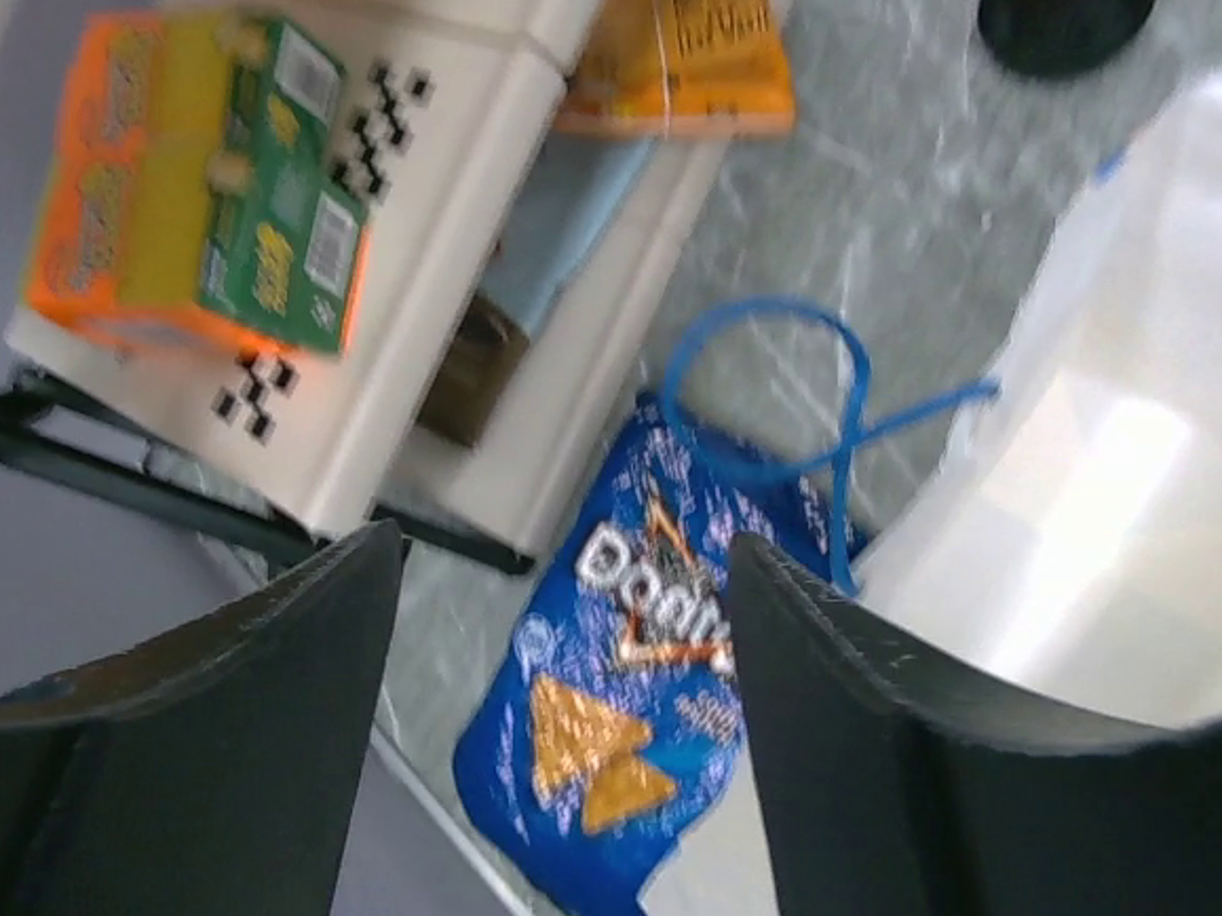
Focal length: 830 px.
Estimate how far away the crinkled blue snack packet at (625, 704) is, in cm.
49.7
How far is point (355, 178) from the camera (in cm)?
38.3
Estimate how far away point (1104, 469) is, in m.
0.451
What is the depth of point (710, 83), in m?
0.508
